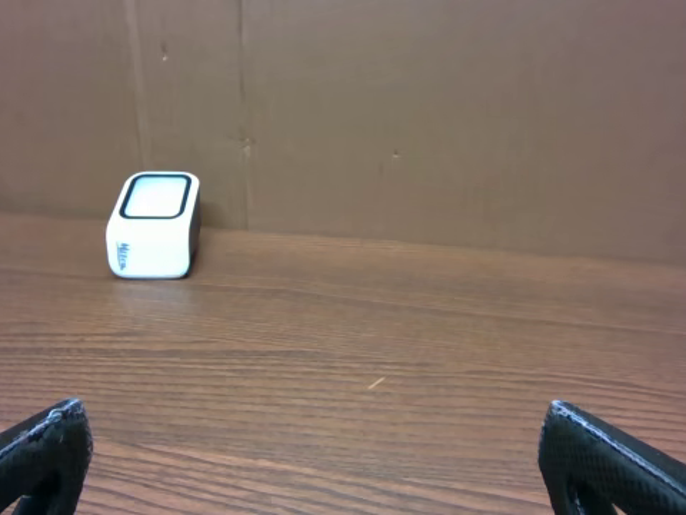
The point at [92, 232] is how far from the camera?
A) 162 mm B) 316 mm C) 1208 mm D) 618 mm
D
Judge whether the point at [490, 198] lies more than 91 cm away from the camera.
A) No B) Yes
A
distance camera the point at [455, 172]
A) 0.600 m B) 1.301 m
A
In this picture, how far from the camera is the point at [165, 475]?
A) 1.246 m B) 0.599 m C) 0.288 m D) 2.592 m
C
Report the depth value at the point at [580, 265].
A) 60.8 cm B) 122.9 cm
A
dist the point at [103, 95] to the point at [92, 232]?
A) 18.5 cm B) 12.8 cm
A
